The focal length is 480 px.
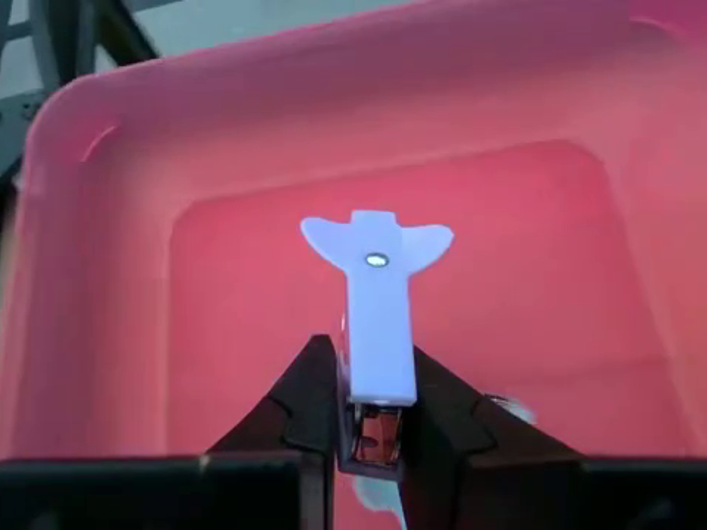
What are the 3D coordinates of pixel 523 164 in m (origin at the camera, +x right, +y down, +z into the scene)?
(0.060, -0.036, 0.176)

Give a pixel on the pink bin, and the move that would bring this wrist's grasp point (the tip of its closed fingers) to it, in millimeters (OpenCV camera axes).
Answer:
(102, 295), offset (-85, -10, 44)

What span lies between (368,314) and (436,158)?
107 mm

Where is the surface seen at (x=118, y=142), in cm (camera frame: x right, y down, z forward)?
(-7.9, -4.1, 15.4)

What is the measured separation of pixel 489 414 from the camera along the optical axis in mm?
70

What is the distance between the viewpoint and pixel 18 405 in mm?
115

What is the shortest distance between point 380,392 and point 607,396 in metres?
0.104

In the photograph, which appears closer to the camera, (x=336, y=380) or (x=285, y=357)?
(x=336, y=380)

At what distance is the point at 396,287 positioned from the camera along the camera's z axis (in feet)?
0.299

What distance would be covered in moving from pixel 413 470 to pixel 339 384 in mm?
19

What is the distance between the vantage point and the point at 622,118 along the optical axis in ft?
0.578

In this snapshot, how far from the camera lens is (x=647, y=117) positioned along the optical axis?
0.575 ft

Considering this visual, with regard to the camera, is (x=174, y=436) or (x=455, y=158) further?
(x=455, y=158)

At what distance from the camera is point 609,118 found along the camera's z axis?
17.6cm

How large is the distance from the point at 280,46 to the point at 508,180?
0.092 m

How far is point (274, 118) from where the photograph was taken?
0.161 meters

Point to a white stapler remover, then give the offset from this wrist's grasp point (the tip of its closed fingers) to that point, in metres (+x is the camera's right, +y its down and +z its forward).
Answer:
(374, 301), offset (0.003, -0.014, -0.020)

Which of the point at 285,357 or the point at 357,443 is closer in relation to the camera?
the point at 357,443

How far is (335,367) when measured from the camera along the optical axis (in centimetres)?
8.8
